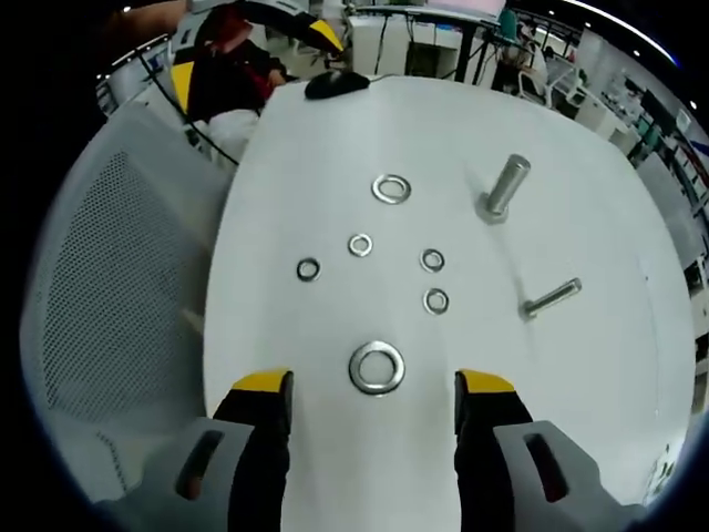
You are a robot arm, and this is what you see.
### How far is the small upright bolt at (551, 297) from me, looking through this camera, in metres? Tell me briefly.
Measured from the camera, the small upright bolt at (551, 297) is 0.120 metres away.

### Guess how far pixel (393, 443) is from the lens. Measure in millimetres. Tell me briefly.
The camera sees pixel (393, 443) at a depth of 119 millimetres.

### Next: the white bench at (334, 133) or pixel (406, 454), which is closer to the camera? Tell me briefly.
Between the white bench at (334, 133) and pixel (406, 454), the lens is nearest to pixel (406, 454).

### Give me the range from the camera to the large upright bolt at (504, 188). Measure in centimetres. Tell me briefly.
The z-distance from the camera to the large upright bolt at (504, 188) is 15.6 centimetres.

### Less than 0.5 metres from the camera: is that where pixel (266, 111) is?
yes

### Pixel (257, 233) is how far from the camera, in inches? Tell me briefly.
Pixel (257, 233) appears at a camera distance of 7.2 inches.

